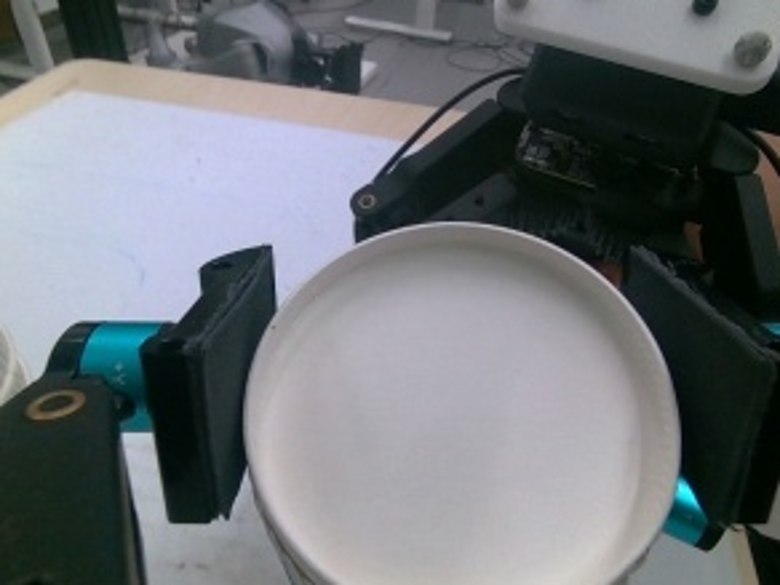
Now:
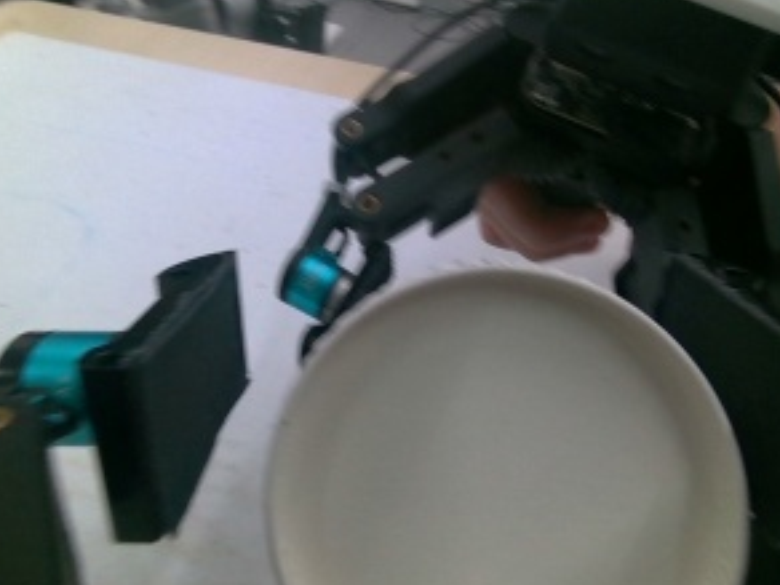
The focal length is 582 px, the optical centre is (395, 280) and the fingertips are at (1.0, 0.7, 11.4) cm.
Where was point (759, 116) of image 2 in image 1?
[750, 162]
